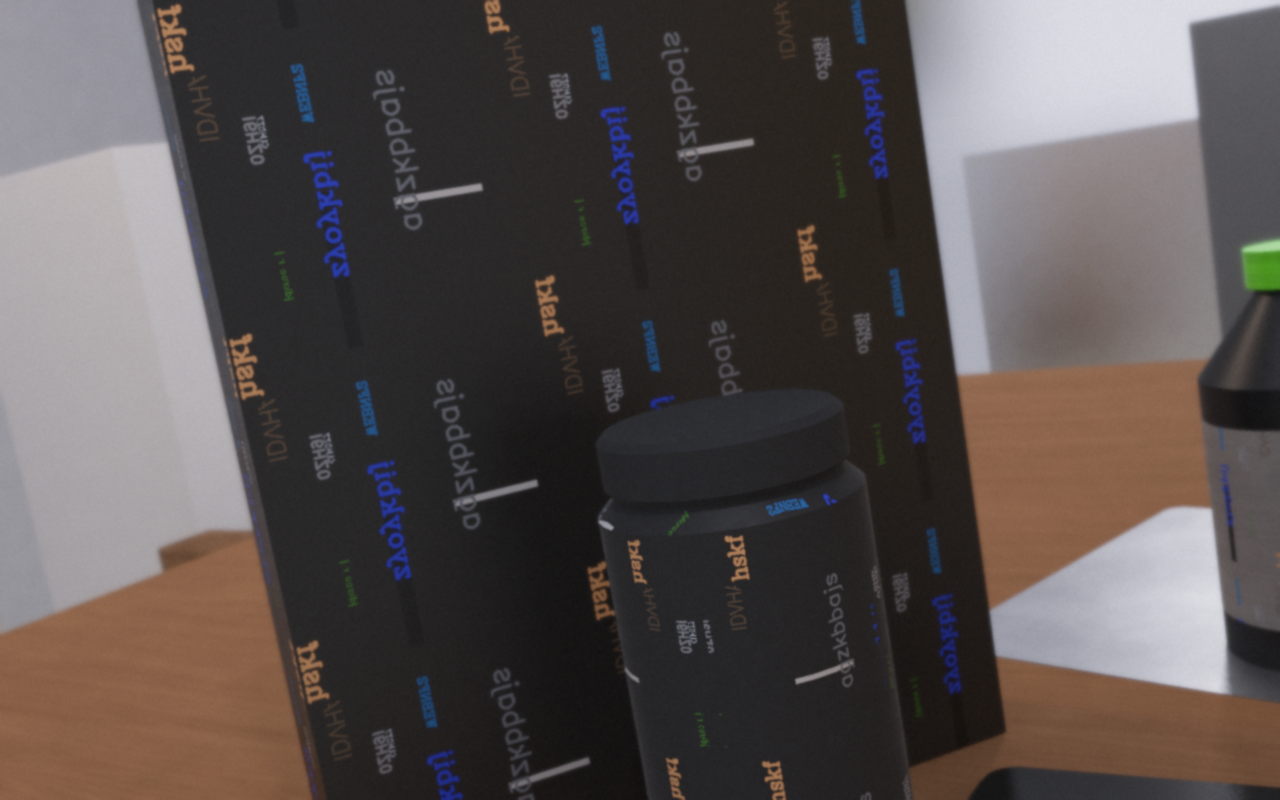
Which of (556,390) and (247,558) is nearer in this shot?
(556,390)

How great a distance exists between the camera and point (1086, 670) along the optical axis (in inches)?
19.58

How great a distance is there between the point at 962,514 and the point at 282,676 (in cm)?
35.9

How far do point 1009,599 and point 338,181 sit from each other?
357 millimetres

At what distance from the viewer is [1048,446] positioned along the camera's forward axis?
848 millimetres

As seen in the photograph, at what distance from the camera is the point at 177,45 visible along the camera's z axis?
34.5cm

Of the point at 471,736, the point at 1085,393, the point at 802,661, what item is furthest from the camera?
the point at 1085,393

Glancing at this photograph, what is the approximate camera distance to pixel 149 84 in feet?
14.802

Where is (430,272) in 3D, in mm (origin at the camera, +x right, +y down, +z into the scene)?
(-57, -35, 374)

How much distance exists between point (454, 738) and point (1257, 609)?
0.277m

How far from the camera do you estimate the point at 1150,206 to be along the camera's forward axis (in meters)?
3.120

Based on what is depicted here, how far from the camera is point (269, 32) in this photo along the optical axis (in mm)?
353

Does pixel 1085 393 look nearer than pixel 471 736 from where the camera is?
No

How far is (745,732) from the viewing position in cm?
30.7

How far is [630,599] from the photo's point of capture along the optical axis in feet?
1.042

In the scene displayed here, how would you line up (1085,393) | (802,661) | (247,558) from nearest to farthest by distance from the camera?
1. (802,661)
2. (247,558)
3. (1085,393)

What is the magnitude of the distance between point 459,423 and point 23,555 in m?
3.534

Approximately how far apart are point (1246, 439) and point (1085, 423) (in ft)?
1.455

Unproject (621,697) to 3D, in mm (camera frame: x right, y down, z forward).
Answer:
(-5, 88, 405)

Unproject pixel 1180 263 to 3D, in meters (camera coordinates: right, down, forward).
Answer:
(1.225, -0.309, 3.110)

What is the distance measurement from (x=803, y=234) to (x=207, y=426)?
2.336 meters

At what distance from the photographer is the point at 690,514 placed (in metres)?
0.305

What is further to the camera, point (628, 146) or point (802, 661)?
point (628, 146)
